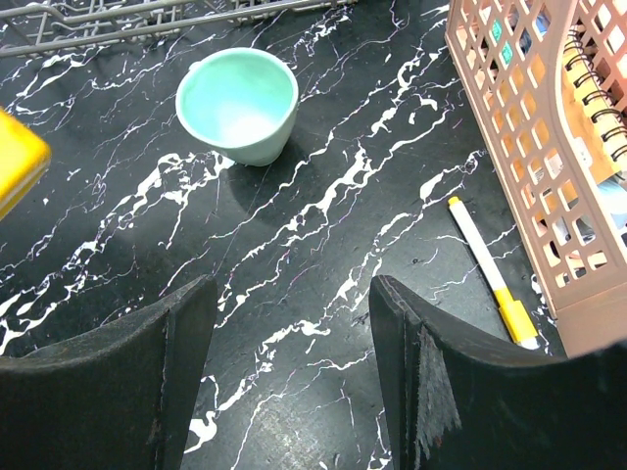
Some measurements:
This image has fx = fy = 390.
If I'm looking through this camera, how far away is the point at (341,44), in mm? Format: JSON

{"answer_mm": 358}

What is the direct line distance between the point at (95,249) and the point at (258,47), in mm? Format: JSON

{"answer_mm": 241}

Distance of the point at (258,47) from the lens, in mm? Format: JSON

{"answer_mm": 374}

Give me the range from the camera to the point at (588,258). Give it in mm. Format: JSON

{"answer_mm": 199}

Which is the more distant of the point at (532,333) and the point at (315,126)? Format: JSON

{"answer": "point at (315,126)"}

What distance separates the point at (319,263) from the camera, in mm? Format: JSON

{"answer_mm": 288}

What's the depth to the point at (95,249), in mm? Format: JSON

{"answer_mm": 326}

